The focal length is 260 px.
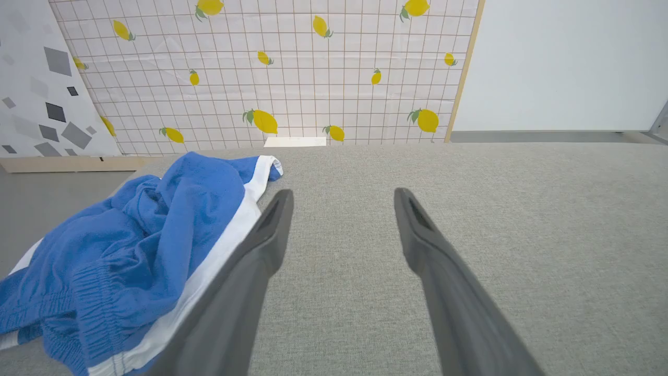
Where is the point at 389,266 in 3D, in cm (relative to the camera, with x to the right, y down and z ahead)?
(5.0, 7.9, 22.8)

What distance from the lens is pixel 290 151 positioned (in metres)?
0.422

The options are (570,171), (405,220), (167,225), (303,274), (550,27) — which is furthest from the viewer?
(550,27)

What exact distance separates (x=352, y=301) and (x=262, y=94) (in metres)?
0.803

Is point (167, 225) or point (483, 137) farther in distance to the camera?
point (483, 137)

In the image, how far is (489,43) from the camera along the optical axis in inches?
37.40

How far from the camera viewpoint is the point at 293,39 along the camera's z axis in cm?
76.9

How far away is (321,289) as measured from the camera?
212mm

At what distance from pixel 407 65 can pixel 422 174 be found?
0.605m

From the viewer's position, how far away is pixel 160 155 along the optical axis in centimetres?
97.2

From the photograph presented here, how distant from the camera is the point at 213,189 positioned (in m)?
0.256

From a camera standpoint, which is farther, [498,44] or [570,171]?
[498,44]

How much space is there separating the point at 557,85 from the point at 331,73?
3.236ft

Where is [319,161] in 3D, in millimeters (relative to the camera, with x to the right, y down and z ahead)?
(-22, -26, 386)

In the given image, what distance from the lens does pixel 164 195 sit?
22.8 centimetres

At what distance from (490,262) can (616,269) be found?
118 mm

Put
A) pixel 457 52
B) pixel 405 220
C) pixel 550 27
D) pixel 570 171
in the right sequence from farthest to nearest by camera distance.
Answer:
pixel 550 27, pixel 457 52, pixel 570 171, pixel 405 220

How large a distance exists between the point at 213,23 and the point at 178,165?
0.678m

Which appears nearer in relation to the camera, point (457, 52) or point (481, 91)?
point (457, 52)

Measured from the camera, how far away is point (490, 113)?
1.115 metres

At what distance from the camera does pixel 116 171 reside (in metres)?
1.025

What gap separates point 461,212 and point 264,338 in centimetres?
23.1

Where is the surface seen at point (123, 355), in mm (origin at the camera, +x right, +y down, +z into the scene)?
(-123, 104, 141)
